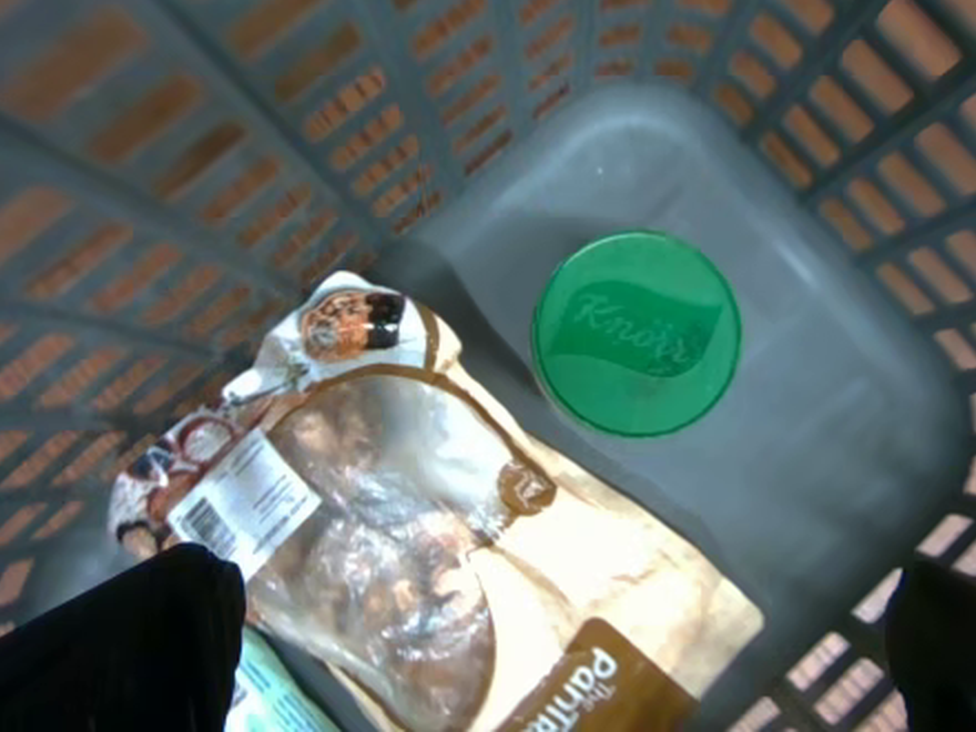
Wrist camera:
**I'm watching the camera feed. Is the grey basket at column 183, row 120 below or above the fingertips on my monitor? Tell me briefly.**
In the image, the grey basket at column 183, row 120 is above the fingertips.

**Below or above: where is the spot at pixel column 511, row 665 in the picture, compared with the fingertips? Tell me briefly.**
In the picture, the spot at pixel column 511, row 665 is below the fingertips.

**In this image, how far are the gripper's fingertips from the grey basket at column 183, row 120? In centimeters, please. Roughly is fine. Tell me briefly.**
Roughly 13 centimetres.

